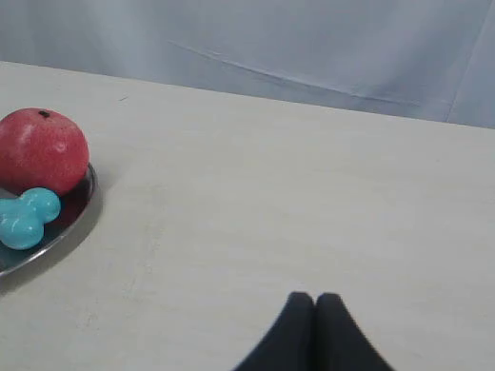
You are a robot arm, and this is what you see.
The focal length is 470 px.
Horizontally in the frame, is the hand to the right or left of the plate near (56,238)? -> right
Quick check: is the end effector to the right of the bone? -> yes
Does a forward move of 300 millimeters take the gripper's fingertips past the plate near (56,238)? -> yes
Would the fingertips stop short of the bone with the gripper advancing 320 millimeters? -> no
